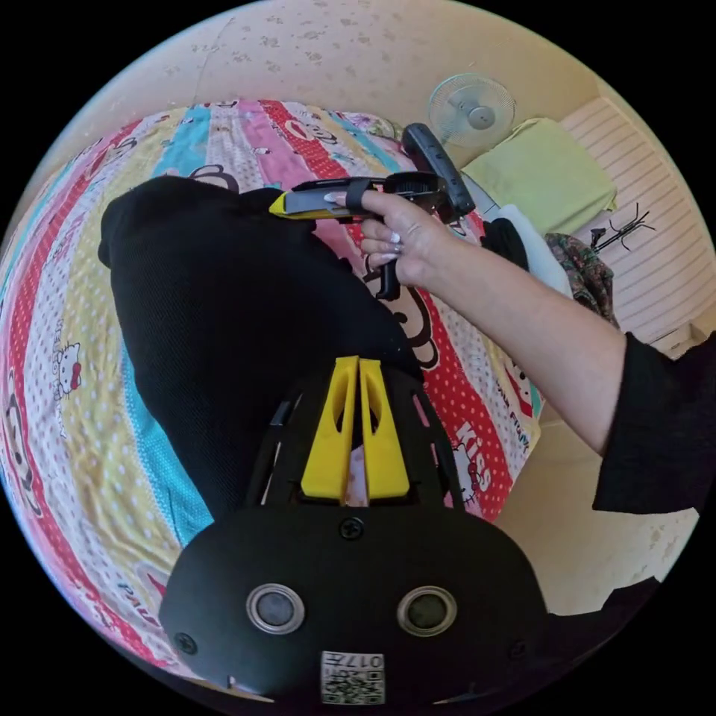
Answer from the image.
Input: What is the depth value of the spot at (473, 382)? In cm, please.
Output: It's about 35.1 cm away.
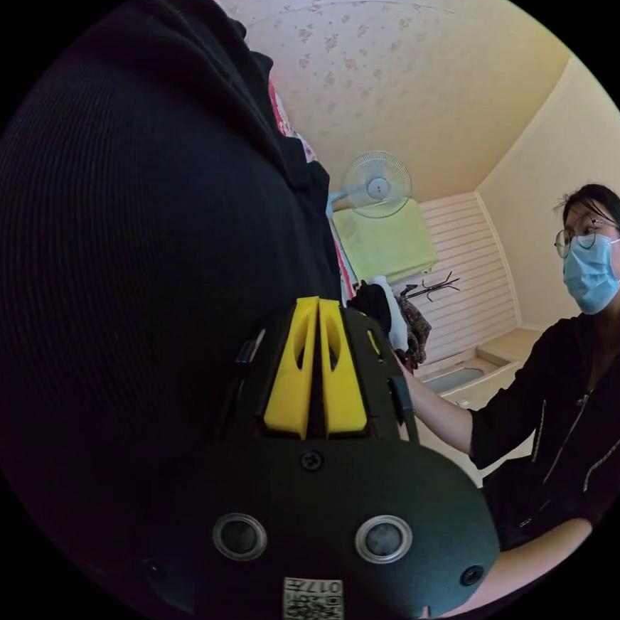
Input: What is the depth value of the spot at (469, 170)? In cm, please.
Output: It's about 160.5 cm away.
